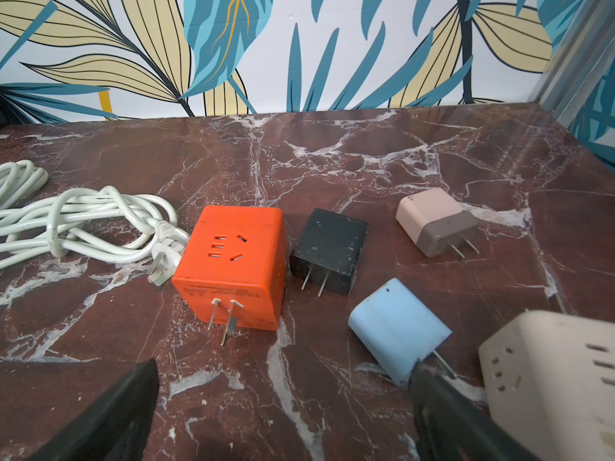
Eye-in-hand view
- Is the spot at <323, 244> or is the spot at <354, 398> the farther one from the camera?
- the spot at <323, 244>
- For this photo, is the spot at <566, 307> or the spot at <116, 445> closer to the camera?
- the spot at <116, 445>
- Is the spot at <261, 37> less than 0.2 m out from the lens? Write 1 for yes and 0 for no.
- 0
- Depth to the spot at <46, 378>, please.
- 0.162 m
- Tell me the distance from the viewpoint to the spot at <198, 264>.
- 0.150 m
- How far is it from the spot at <566, 307> over to the spot at <198, 264>?
- 0.248 m
